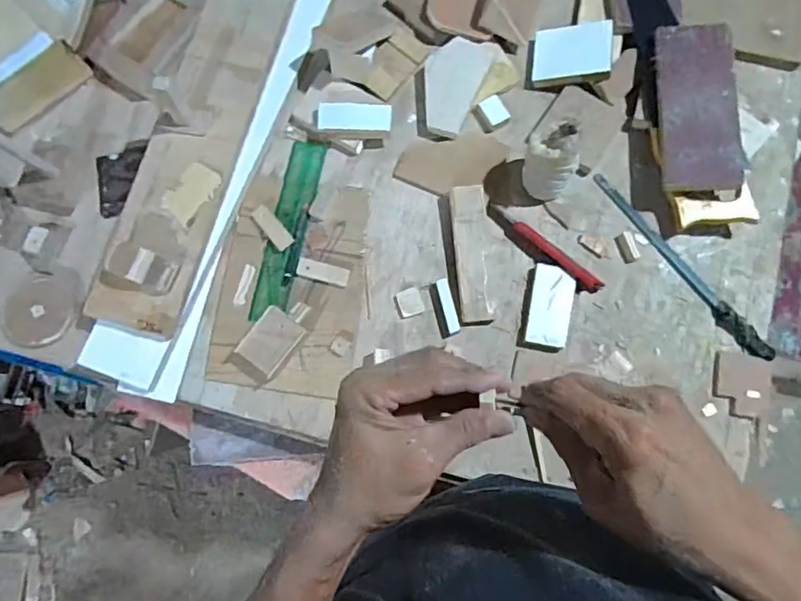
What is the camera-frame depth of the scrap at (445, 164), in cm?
73.4
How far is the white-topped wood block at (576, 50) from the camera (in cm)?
74.1
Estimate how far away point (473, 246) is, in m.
0.690
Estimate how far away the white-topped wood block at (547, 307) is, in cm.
69.3
